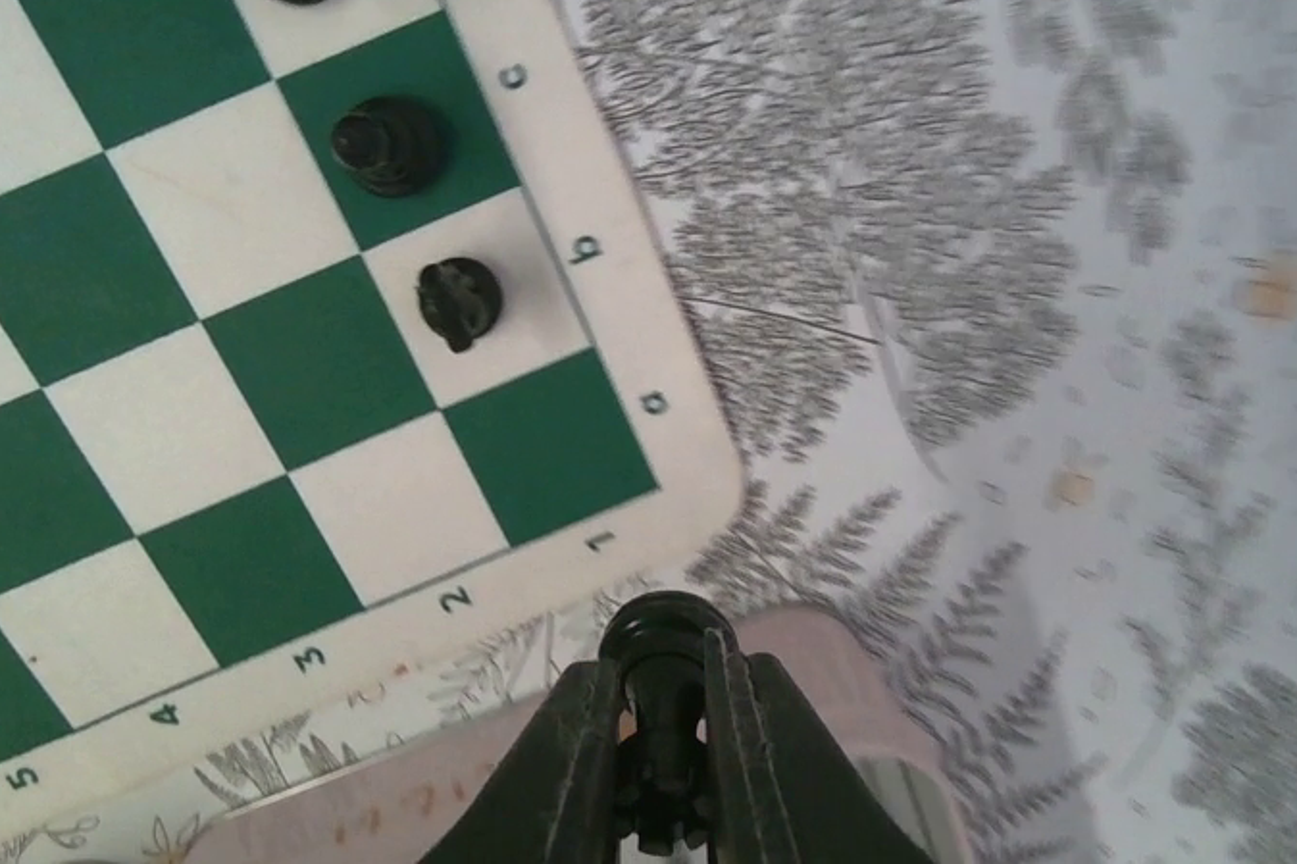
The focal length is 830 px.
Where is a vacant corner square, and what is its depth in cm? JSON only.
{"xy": [549, 445], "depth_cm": 18.8}
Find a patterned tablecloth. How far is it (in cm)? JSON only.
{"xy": [995, 326], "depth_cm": 19.2}
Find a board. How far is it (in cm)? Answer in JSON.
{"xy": [322, 353], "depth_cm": 17.7}
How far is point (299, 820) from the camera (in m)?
0.200
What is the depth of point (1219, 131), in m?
0.187
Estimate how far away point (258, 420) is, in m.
0.180
